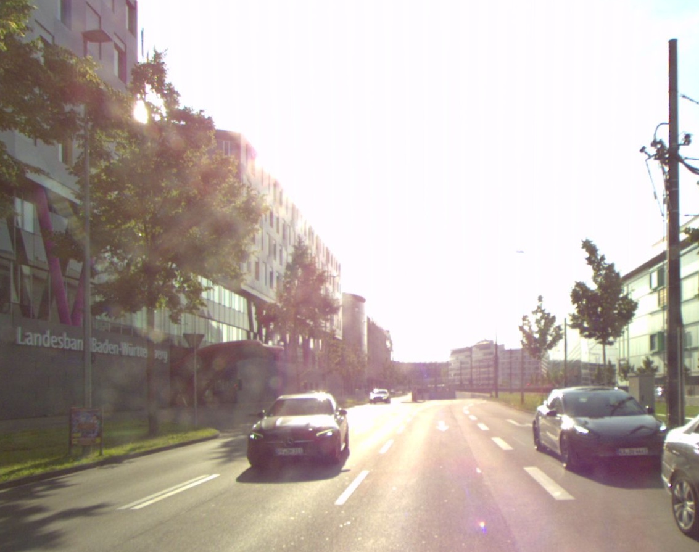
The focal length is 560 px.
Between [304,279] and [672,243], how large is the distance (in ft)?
91.4

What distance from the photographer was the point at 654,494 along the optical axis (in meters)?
7.08

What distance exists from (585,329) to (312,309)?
850 inches

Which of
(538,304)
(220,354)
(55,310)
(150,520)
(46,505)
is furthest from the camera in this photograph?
(220,354)

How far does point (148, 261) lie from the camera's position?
1780 cm

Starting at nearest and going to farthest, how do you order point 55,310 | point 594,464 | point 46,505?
1. point 594,464
2. point 46,505
3. point 55,310

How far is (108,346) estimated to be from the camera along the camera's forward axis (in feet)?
118

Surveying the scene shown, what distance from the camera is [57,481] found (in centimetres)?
1123

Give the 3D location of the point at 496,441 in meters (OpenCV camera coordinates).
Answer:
(4.20, 4.61, 14.91)

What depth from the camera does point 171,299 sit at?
19.6 metres

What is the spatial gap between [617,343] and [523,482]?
11832 mm

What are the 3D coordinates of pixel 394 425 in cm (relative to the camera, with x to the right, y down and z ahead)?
(200, 628, 2313)

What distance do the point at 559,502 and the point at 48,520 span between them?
23.0 ft

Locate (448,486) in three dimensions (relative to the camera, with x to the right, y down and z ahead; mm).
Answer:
(1641, 3422, 8662)

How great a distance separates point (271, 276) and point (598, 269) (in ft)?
181

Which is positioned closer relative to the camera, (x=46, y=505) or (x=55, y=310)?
(x=46, y=505)

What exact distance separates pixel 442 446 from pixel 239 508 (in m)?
7.85

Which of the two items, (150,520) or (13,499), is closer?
(150,520)

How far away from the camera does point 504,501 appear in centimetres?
725

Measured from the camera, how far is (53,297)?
32.8 m

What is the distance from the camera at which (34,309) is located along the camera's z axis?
107 feet

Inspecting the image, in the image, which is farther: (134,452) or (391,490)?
(134,452)

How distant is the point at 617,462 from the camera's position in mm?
8073
